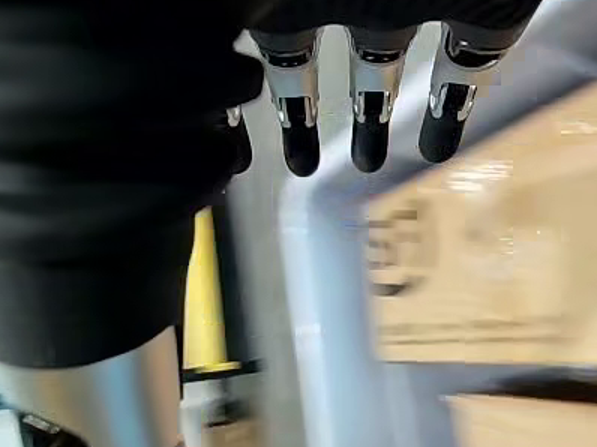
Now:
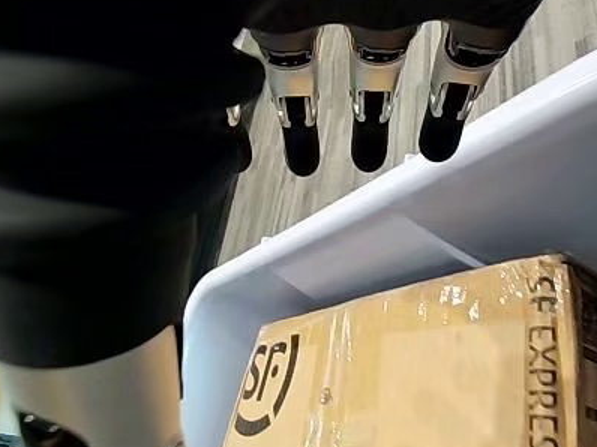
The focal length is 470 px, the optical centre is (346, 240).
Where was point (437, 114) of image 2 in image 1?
on the gripper
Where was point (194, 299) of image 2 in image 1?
[289, 198]
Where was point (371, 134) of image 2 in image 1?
on the gripper
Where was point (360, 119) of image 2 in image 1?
on the gripper
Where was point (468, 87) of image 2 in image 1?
on the gripper
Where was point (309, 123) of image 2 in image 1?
on the gripper
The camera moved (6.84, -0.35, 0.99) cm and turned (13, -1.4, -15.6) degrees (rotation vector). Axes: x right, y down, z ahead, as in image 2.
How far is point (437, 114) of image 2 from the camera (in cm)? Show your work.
Match in image 1: it moves with the camera, so can't triangulate
Depth by eye ≈ 13.3 cm
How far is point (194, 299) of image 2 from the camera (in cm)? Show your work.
Match in image 1: (289, 198)
Lens distortion: small
Without the rotation = (289, 198) rotated by (-13, 1.4, 15.6) degrees = (299, 292)
Disparity in x = 299 - 194 = 105 px
Pixels from centre = 299 - 346 = -47 px
Depth = (focal length × move right - pixels from centre × move ahead) / disparity = (470 × 6.84 - (-47) × 0.99) / 105 = (3214.8 - (-46.53)) / 105 = 3261.33 / 105 = 31.1 cm
